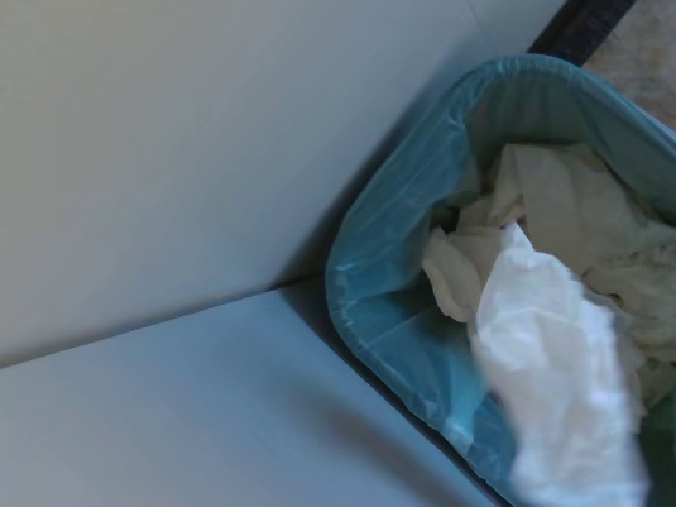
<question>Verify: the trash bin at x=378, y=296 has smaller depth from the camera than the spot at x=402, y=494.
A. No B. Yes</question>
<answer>A</answer>
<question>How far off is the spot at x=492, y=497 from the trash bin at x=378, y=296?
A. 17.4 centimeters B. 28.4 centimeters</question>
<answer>A</answer>
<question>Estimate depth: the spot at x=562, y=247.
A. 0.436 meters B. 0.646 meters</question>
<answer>B</answer>
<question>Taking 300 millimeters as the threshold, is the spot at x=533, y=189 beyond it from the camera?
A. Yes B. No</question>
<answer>A</answer>
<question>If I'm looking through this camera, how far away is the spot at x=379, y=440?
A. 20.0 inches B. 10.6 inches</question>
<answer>A</answer>
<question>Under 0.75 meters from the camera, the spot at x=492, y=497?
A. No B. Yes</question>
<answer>B</answer>
